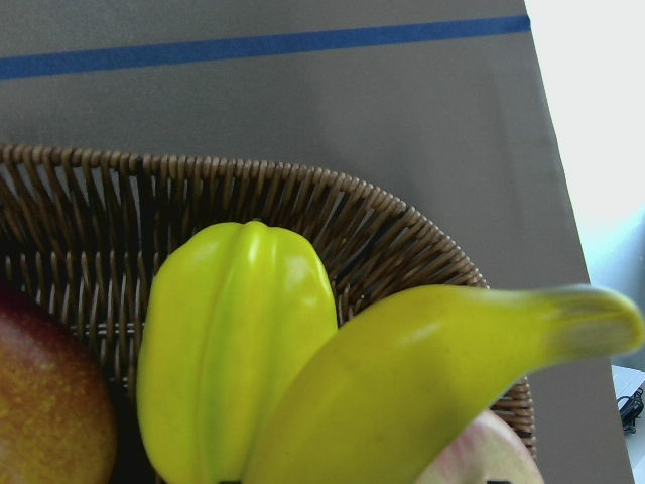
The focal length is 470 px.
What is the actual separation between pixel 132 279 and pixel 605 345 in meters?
0.194

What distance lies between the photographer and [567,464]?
0.255 meters

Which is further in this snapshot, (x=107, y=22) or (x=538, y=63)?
(x=538, y=63)

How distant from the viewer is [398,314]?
163mm

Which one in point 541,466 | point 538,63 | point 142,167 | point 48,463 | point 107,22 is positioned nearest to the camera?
point 48,463

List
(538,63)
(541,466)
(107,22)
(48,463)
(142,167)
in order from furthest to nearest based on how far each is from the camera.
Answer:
(538,63) → (541,466) → (107,22) → (142,167) → (48,463)

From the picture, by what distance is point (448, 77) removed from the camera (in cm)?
25.9

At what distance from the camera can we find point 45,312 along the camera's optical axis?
168mm

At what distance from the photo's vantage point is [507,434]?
16.3cm

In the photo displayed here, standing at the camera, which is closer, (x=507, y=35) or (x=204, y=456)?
(x=204, y=456)

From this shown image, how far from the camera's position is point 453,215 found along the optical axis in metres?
0.253

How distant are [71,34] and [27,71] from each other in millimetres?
26

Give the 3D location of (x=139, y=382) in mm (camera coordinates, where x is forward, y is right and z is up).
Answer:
(165, -65, -50)

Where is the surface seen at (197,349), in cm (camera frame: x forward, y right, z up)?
(15.8, -4.3, -3.7)

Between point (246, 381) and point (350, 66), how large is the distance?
0.171 metres

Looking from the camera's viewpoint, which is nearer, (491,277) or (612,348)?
(612,348)

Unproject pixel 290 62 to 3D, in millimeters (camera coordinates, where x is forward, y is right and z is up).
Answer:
(239, -16, 92)

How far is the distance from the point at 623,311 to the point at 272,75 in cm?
18.7

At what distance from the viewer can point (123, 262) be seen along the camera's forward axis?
20.2 centimetres

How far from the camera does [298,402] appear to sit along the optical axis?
0.149 m

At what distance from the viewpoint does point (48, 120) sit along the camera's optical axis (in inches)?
8.32

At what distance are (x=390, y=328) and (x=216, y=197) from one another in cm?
8.8

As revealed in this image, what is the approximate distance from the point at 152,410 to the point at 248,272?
5.7 cm
